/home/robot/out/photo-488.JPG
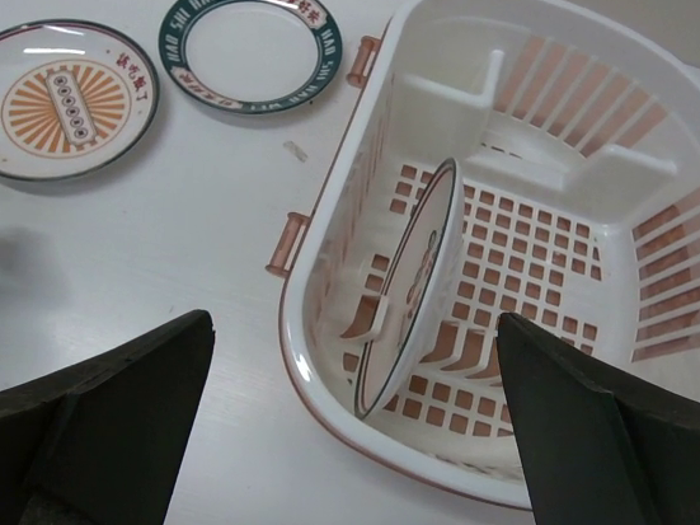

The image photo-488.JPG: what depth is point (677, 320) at 41.0 centimetres
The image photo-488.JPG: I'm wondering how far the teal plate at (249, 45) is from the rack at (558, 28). 33.2 centimetres
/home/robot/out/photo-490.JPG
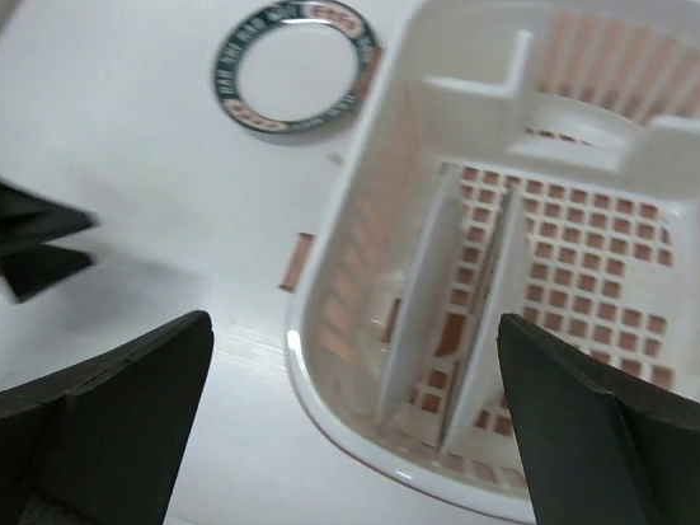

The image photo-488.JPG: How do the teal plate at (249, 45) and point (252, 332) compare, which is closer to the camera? point (252, 332)
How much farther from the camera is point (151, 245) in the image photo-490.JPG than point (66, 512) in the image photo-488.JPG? 47.5 centimetres
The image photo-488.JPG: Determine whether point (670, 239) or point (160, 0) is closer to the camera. point (670, 239)
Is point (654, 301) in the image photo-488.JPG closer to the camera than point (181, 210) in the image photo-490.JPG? yes
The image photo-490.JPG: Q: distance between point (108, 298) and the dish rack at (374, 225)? 31.3 centimetres
